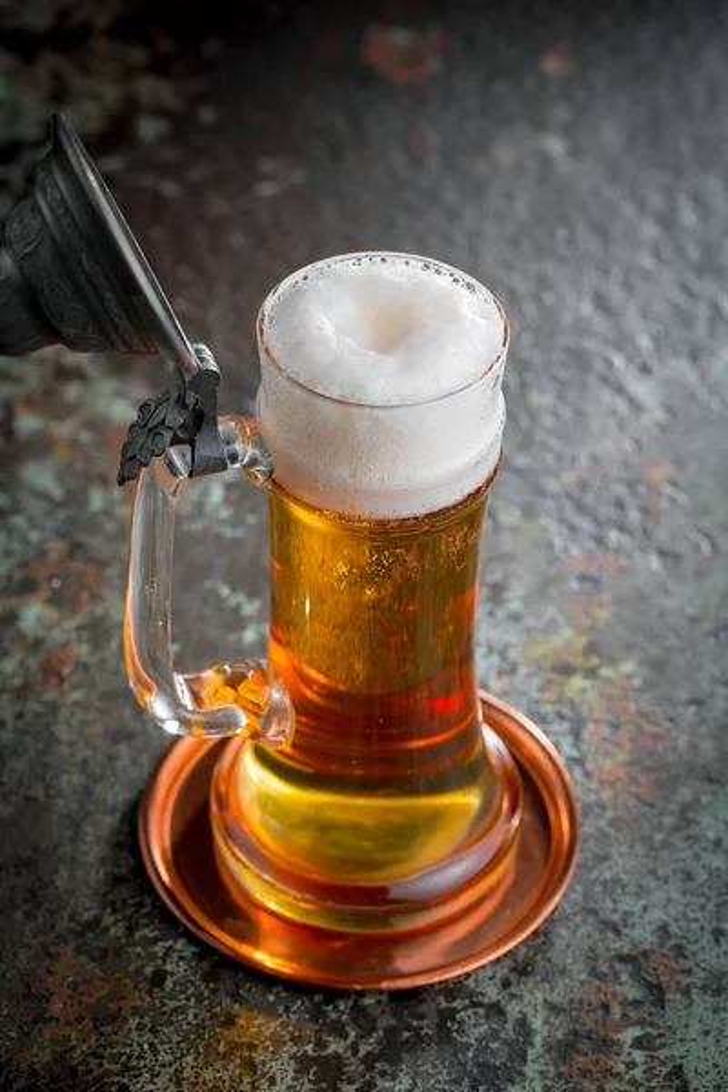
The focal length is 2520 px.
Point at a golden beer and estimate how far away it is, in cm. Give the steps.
Location: (366, 719)
Edges: (344, 923), (392, 519)
Apparent size = sqrt((392 - 344)^2 + (923 - 519)^2) = 407 px
True size: about 12.1 cm
Depth = focal length * true size / apparent size = 2520 * 12.1 / 407 = 74.9 cm
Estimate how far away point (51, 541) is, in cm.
90.2
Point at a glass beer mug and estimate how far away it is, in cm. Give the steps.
Location: (350, 608)
Edges: (344, 930), (366, 259)
Apparent size = sqrt((366 - 344)^2 + (930 - 259)^2) = 671 px
True size: about 19.4 cm
Depth = focal length * true size / apparent size = 2520 * 19.4 / 671 = 72.9 cm
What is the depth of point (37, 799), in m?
0.810
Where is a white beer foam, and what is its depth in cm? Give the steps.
Location: (383, 384)
Edges: (366, 255), (397, 515)
Apparent size = sqrt((397 - 366)^2 + (515 - 255)^2) = 262 px
True size: about 7.2 cm
Depth = focal length * true size / apparent size = 2520 * 7.2 / 262 = 69.3 cm
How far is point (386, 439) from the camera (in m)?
0.686
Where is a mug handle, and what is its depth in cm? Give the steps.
Location: (150, 614)
Edges: (175, 450), (208, 738)
Apparent size = sqrt((208 - 175)^2 + (738 - 450)^2) = 290 px
True size: about 8.3 cm
Depth = focal length * true size / apparent size = 2520 * 8.3 / 290 = 72.1 cm
